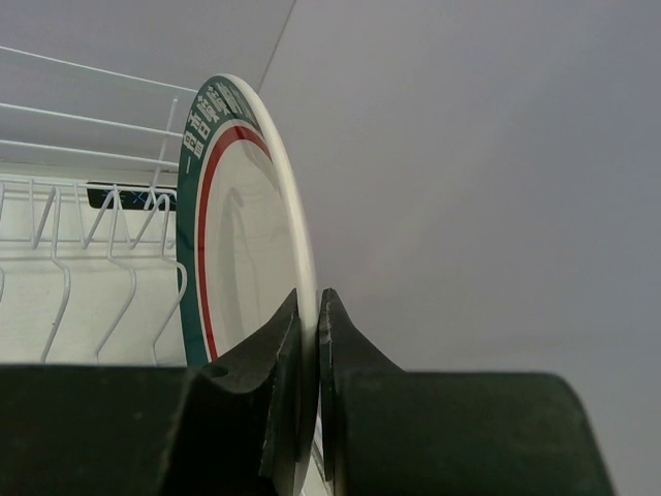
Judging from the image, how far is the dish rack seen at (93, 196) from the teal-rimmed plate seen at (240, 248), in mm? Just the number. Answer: 219
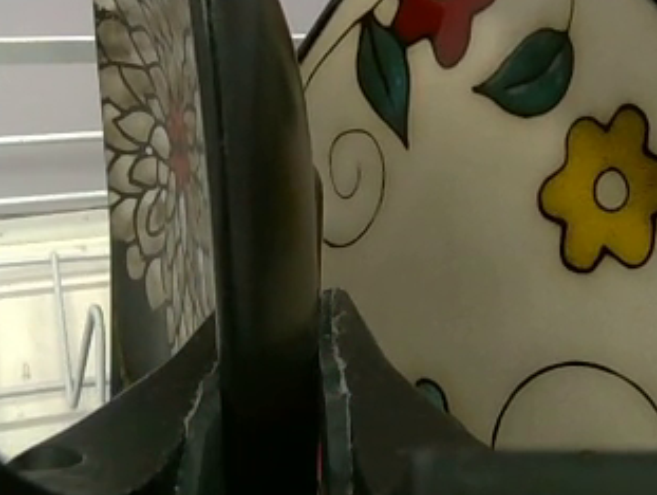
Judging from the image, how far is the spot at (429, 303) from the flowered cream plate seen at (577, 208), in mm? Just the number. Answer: 48
